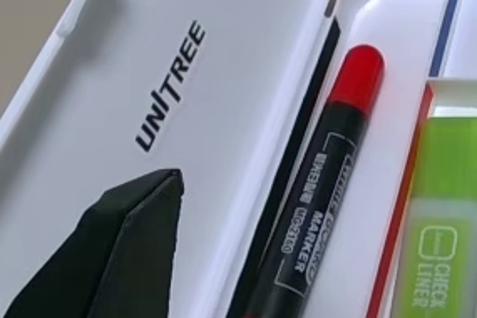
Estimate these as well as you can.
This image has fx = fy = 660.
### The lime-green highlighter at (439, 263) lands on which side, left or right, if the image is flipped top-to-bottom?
right

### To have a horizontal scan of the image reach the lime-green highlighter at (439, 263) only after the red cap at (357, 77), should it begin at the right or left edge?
left

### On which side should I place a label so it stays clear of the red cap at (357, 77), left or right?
left

